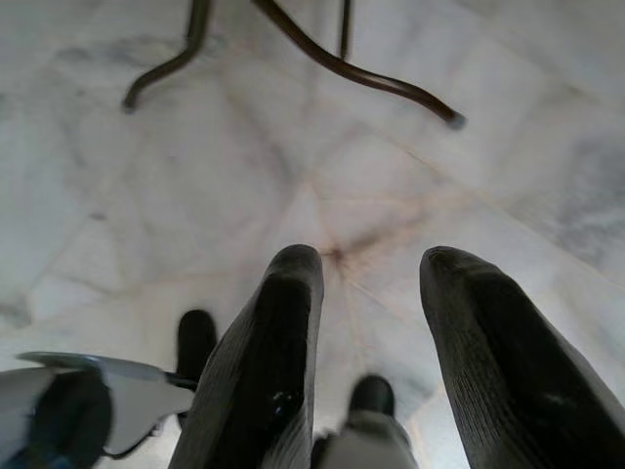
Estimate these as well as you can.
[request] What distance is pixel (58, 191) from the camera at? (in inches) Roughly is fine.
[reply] 33 inches
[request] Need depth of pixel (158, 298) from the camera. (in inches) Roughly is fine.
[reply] 27 inches
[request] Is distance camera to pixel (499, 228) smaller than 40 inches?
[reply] yes
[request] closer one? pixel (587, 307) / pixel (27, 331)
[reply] pixel (587, 307)
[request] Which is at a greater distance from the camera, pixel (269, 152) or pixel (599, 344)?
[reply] pixel (269, 152)
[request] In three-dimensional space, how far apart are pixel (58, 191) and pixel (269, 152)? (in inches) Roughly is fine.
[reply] 18 inches
